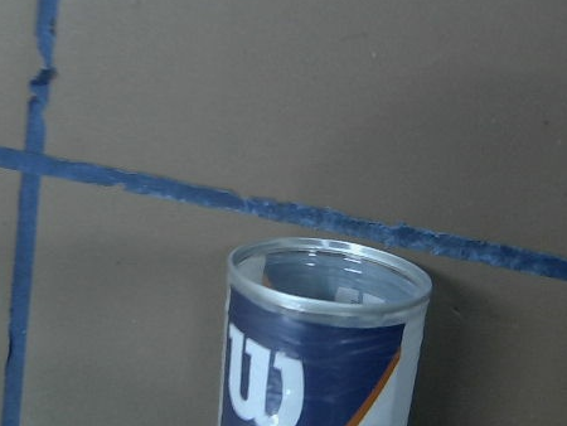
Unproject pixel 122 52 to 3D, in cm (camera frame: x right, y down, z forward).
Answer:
(-7.1, -7.2, 25.6)

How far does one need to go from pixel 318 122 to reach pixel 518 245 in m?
0.098

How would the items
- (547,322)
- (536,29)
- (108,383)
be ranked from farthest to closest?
1. (108,383)
2. (547,322)
3. (536,29)

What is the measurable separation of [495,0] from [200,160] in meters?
0.139

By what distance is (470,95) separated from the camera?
242 millimetres

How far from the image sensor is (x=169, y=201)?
266 millimetres

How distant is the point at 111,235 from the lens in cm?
27.3

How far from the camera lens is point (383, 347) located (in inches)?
7.75

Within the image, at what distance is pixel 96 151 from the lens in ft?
0.873

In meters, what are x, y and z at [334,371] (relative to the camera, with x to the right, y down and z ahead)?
(0.017, 0.052, 0.195)

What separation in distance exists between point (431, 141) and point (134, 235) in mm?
140

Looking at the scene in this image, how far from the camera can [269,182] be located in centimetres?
25.8

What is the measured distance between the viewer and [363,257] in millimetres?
254

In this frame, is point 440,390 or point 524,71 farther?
point 440,390

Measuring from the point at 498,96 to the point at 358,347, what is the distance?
120mm

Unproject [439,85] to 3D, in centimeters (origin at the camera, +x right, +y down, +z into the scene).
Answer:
(6.4, -5.3, 24.2)

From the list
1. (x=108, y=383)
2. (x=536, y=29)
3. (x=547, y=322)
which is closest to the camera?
(x=536, y=29)

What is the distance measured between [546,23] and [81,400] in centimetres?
27.1

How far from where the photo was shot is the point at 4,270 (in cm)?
28.4

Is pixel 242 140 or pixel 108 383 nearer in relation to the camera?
pixel 242 140

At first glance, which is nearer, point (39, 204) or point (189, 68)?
point (189, 68)

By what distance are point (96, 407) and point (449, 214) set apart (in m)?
0.194

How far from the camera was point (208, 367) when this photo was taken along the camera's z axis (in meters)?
0.280
